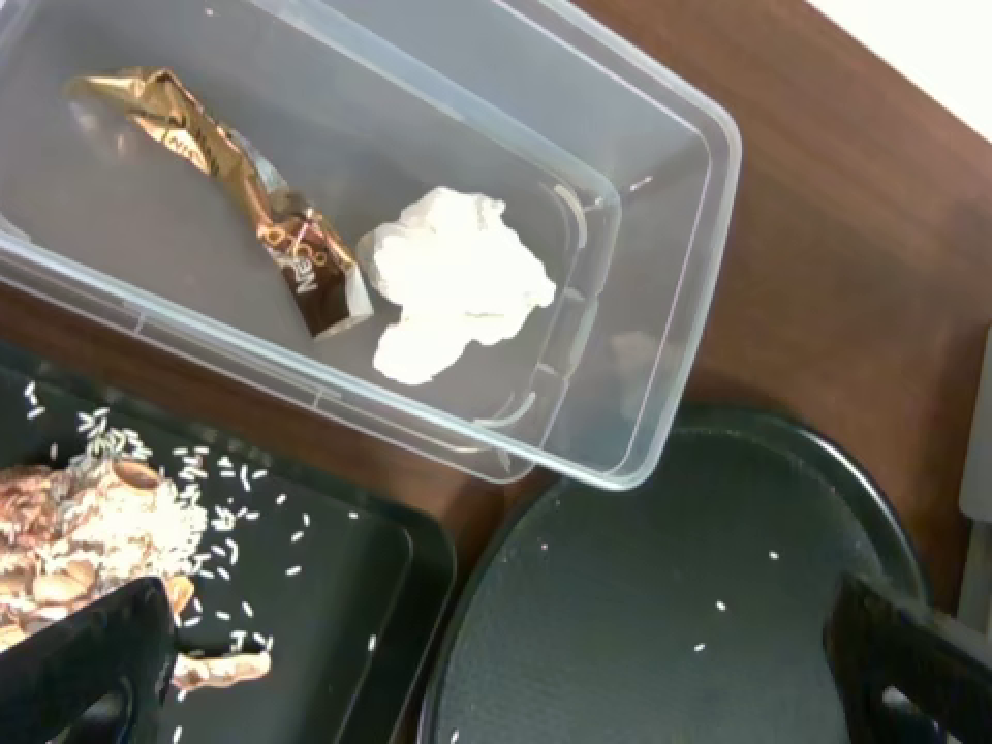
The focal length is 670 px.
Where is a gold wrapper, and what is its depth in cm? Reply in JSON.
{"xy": [300, 238], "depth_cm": 30.2}
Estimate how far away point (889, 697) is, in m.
0.082
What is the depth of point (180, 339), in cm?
30.8
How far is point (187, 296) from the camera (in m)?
0.311
